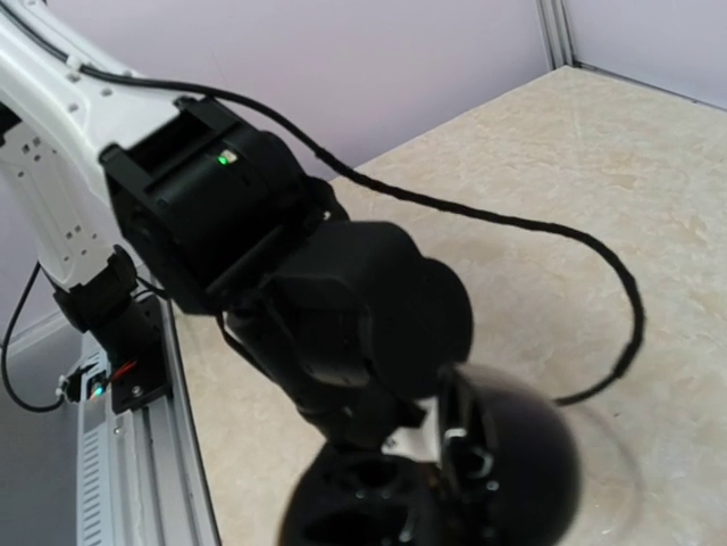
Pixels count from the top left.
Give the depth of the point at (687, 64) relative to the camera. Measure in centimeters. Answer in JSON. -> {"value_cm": 69.0}
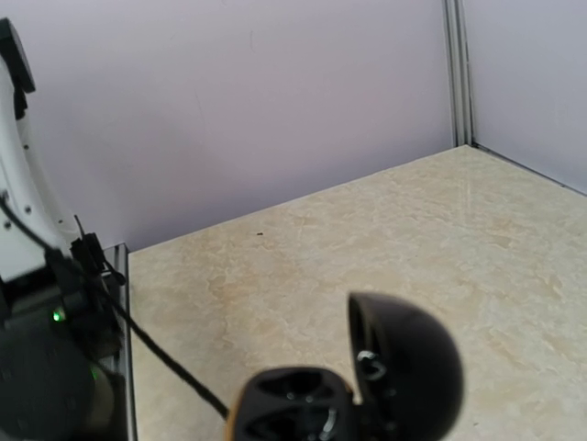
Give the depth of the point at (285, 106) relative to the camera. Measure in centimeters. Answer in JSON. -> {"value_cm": 84.0}
